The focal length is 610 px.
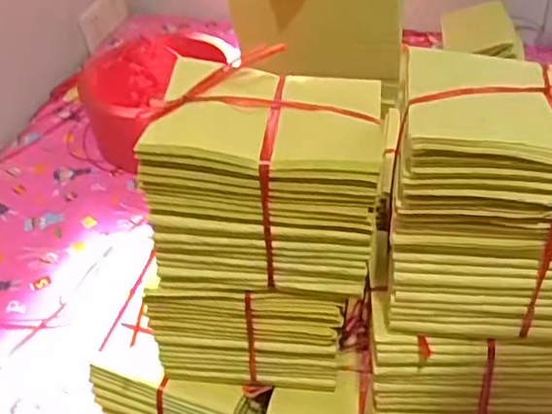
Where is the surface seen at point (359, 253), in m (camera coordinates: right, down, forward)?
(0.060, 0.033, 0.441)

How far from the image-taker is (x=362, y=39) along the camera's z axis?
85.6 cm

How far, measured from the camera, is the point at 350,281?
461 millimetres

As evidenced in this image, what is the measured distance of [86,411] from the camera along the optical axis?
2.349 feet

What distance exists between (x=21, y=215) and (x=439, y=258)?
78.9 cm

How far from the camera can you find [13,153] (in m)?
1.091

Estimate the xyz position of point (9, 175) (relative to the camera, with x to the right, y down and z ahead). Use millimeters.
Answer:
(-452, -54, 1050)

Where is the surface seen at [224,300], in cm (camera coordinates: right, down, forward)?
(-4.2, 7.6, 49.7)

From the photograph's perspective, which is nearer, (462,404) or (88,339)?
(462,404)

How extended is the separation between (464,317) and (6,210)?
31.86 inches

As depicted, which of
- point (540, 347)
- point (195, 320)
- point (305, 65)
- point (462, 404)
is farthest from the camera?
point (305, 65)

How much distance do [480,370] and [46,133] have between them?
0.934 m

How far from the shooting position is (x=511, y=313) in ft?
1.282

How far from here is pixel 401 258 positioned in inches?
14.98

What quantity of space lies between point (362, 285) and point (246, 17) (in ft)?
1.879

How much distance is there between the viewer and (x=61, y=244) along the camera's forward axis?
933 mm

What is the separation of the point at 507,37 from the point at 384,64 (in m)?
0.473

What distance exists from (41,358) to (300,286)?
45.8 cm

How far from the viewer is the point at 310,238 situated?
43.7 cm

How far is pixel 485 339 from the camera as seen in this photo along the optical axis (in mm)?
415

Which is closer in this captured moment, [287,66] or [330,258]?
[330,258]

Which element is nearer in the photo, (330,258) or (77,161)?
(330,258)

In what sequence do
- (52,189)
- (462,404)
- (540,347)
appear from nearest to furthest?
(540,347)
(462,404)
(52,189)
